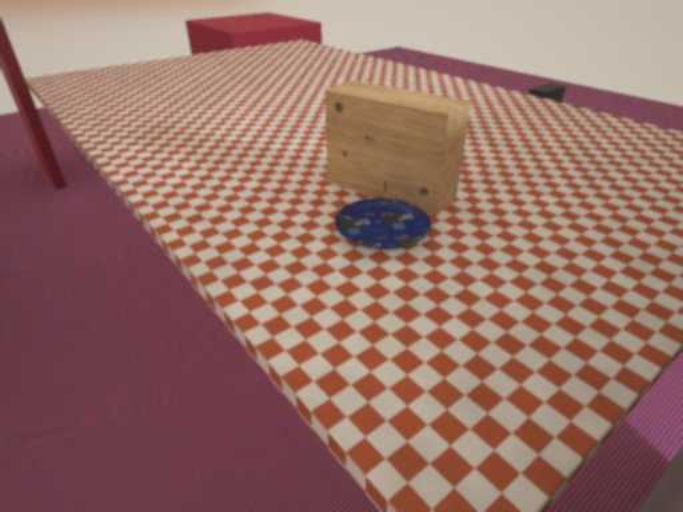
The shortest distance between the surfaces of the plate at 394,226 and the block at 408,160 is 0.7 centimetres.
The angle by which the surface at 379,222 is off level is 0°.
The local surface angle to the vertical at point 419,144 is 0°.
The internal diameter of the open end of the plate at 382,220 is 13.6 centimetres.
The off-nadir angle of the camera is 55°.
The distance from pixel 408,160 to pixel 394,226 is 9.9 centimetres.
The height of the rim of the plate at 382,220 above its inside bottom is 1.3 centimetres.
